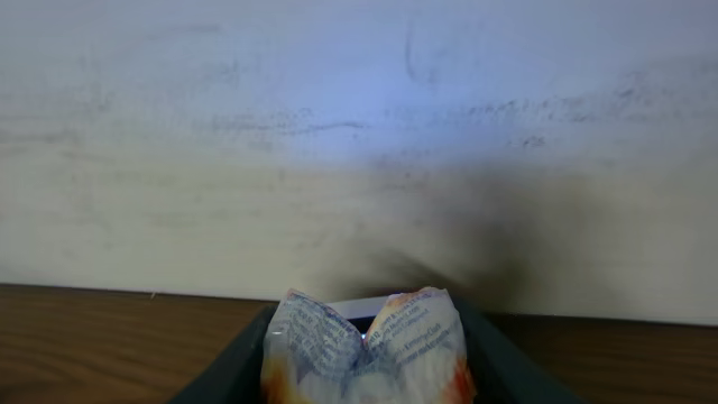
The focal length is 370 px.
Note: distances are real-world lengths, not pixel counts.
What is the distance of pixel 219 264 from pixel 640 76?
21.3 cm

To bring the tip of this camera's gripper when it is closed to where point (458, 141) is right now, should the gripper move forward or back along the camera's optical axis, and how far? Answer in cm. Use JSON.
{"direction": "forward", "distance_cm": 3.2}

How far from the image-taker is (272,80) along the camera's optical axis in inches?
4.86

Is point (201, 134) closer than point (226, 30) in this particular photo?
No

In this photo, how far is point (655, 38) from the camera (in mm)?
93

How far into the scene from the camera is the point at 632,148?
11.5cm

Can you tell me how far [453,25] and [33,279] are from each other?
0.374m

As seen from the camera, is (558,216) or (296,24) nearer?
(296,24)

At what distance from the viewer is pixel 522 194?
0.137 m

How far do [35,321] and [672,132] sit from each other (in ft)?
1.321

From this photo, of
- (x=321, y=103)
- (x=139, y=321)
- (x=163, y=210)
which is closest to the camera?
(x=321, y=103)

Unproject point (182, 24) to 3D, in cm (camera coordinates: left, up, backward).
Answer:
(5.5, 5.6, -11.5)

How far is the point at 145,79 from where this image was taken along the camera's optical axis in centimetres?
13.4

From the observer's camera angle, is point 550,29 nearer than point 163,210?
Yes

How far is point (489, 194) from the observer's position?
140mm

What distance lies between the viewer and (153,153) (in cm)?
16.1

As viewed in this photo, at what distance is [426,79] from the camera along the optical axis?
0.369 ft

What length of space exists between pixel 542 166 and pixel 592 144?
1.6cm

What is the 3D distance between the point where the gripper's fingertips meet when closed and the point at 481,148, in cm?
7.6

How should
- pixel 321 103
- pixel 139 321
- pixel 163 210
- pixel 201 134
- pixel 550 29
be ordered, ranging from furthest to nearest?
1. pixel 139 321
2. pixel 163 210
3. pixel 201 134
4. pixel 321 103
5. pixel 550 29

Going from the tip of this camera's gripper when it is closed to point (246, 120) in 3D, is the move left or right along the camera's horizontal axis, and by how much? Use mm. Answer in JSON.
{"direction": "left", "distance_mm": 41}

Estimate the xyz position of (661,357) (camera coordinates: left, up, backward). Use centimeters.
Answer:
(-16.3, -8.4, -19.3)

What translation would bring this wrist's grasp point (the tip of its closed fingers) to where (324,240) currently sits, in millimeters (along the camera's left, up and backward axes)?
(15, 15, -87)

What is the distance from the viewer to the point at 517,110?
114 mm

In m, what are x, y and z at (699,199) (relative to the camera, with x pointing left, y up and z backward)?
(-0.118, 0.000, -0.123)

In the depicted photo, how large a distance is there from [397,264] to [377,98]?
0.303ft

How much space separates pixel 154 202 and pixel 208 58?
98 mm
